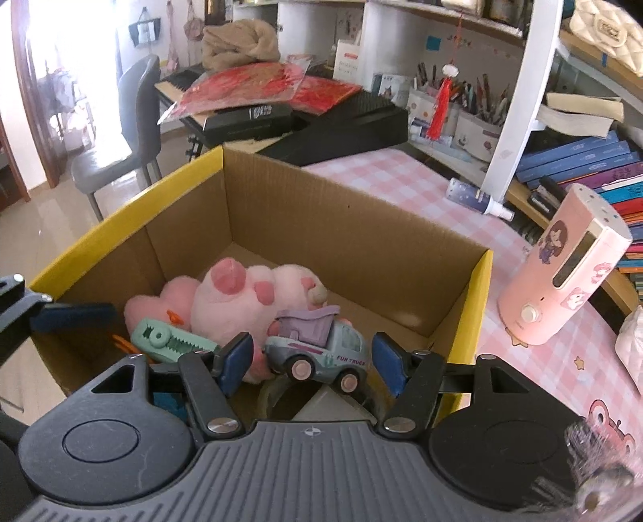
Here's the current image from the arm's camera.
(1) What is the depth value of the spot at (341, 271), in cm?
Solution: 26.3
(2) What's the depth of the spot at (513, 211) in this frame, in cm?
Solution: 41.1
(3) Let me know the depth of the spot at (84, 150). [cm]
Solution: 224.4
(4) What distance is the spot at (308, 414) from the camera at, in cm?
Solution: 17.7
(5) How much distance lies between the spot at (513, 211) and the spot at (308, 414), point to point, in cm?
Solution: 45.2
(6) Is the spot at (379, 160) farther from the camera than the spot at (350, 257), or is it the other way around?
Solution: spot at (379, 160)
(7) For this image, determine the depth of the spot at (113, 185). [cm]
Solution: 168.6
